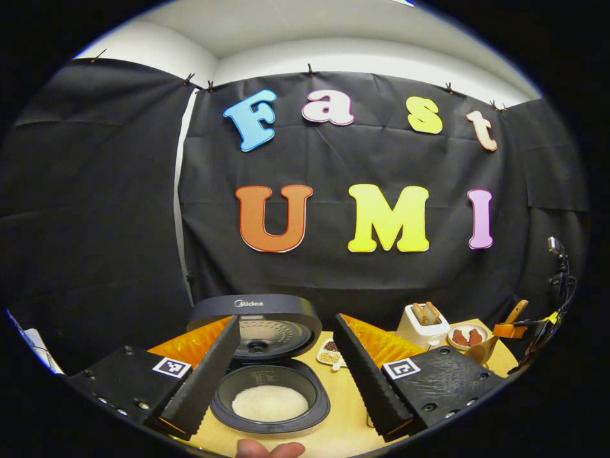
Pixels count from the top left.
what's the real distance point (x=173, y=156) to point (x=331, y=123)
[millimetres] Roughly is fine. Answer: 710 millimetres
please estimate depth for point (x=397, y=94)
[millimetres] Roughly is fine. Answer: 702 millimetres
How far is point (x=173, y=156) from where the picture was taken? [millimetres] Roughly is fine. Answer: 707 millimetres
